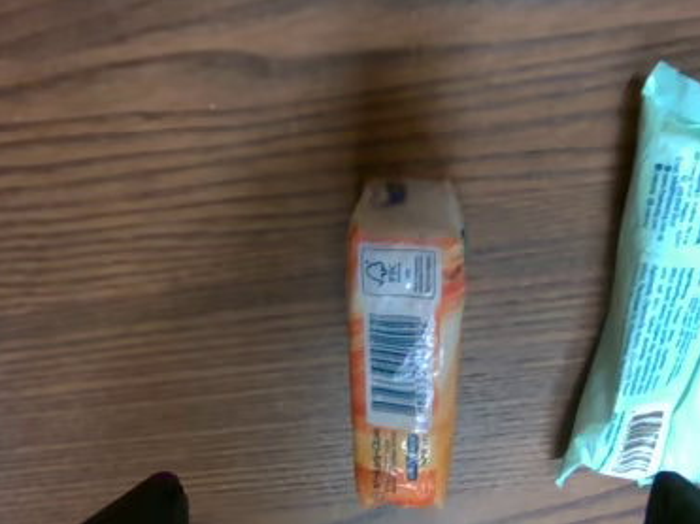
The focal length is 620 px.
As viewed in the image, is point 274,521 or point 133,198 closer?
point 133,198

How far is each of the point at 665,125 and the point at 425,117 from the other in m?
0.063

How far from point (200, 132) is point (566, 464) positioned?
154 millimetres

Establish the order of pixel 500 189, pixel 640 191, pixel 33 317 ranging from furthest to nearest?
pixel 33 317, pixel 500 189, pixel 640 191

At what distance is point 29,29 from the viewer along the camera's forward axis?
17.6 cm

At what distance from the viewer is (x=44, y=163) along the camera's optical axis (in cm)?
18.9

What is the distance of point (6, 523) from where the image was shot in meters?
0.238

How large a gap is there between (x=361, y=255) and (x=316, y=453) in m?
0.107

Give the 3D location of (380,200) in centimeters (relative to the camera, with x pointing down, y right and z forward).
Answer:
(-1.5, 0.8, 15.1)

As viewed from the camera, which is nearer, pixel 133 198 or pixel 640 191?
pixel 640 191

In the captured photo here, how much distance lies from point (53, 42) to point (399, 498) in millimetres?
153

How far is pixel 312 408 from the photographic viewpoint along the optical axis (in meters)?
0.208

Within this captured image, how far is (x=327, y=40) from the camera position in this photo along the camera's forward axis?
0.551ft

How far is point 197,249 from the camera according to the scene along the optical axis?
0.632 ft

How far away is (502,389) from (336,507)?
0.251ft

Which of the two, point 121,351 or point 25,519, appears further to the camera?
point 25,519

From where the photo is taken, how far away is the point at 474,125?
0.560 ft

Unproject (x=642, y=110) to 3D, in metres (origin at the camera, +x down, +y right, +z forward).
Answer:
(-0.039, 0.075, 0.153)

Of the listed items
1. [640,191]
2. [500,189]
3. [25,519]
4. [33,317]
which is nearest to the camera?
[640,191]

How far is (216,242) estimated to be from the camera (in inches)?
7.53

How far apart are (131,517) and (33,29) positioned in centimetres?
14.7

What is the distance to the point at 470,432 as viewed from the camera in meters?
0.205

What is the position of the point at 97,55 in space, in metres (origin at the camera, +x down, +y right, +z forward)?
(-0.056, -0.068, 0.176)
